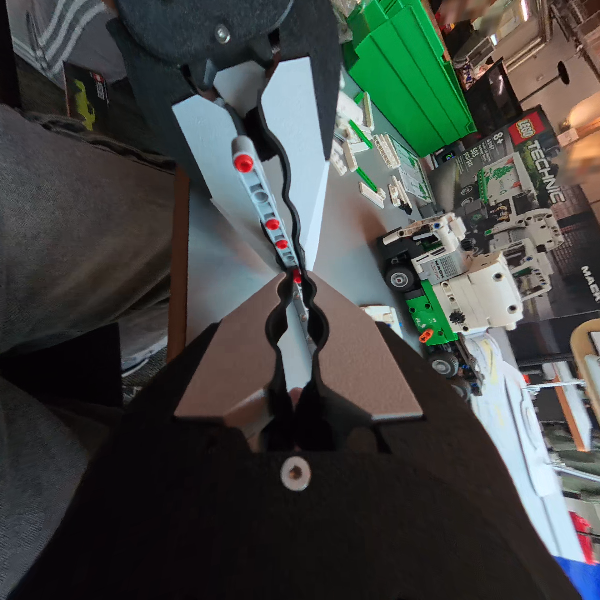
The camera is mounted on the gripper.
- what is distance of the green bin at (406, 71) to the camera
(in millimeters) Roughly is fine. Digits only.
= 391
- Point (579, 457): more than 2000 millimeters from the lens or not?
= yes
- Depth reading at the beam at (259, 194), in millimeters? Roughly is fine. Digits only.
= 103
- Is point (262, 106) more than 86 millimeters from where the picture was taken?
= yes
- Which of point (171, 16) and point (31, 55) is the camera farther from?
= point (31, 55)
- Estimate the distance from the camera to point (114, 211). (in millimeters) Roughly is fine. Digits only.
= 271
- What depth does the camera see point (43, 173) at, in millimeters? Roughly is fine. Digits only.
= 230
